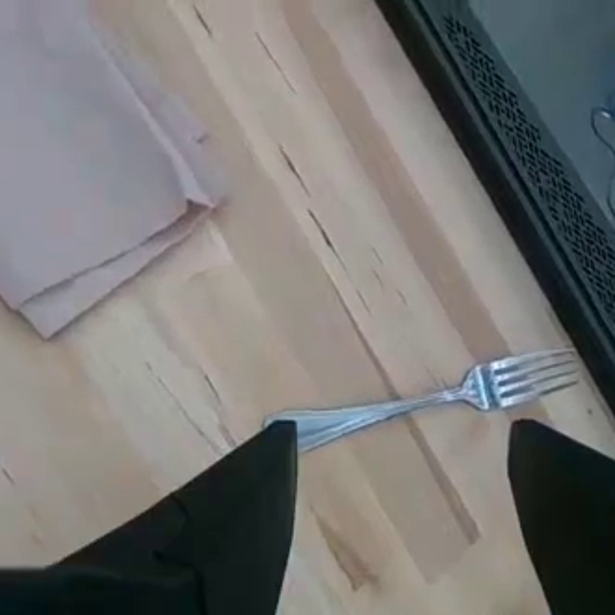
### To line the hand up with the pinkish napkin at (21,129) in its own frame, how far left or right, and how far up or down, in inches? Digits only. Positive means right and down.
[-6.2, -1.9]

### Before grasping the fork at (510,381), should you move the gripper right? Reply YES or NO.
YES

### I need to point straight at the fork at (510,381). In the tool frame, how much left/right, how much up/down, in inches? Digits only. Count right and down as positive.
[3.5, 3.8]

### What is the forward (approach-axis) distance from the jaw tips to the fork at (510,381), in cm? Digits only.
23.4

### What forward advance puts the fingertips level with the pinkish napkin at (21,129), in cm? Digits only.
18.9

